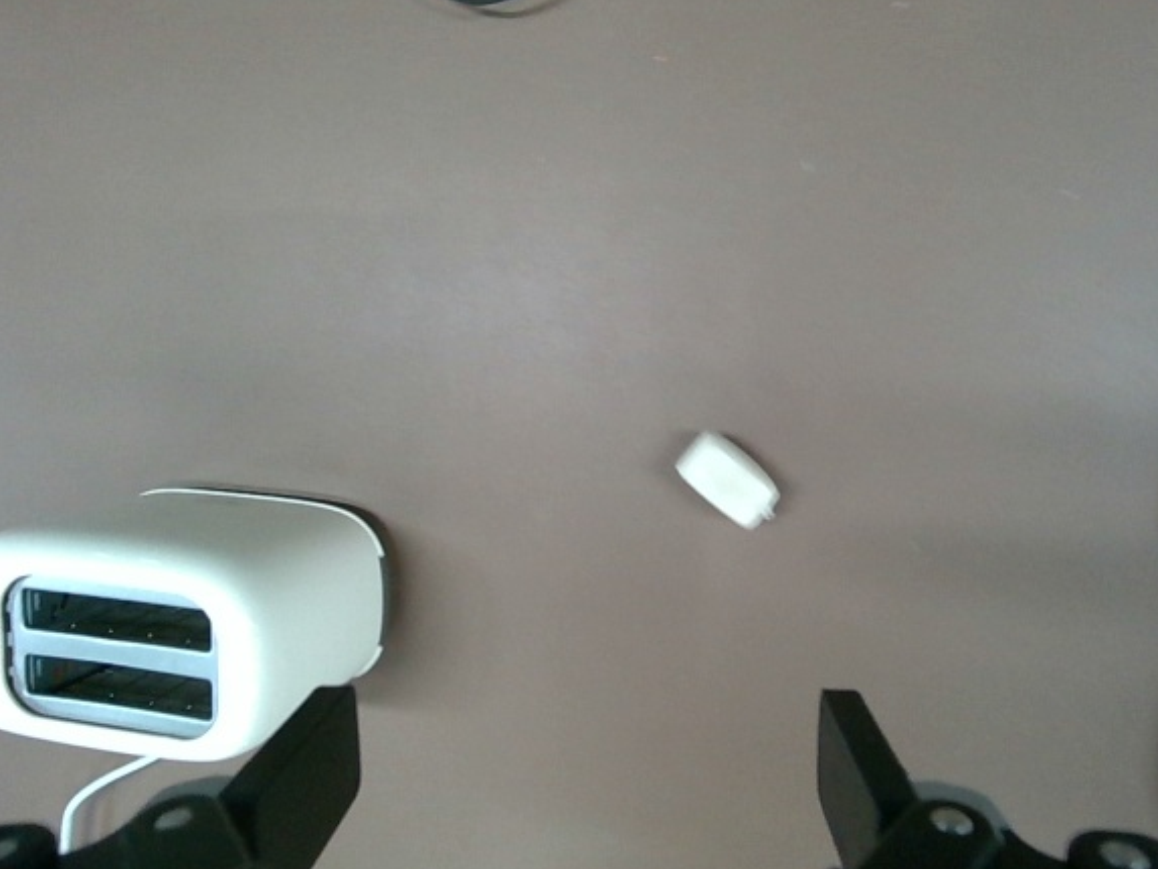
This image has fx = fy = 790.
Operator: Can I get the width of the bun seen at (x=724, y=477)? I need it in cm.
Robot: approximately 4.0 centimetres
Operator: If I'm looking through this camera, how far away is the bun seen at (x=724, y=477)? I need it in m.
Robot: approximately 0.513 metres
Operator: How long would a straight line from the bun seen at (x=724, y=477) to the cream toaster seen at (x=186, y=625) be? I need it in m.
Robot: approximately 0.344 metres
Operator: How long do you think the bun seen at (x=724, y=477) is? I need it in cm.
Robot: approximately 7.2 centimetres
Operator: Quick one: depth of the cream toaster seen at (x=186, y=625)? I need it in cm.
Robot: approximately 47.1 centimetres
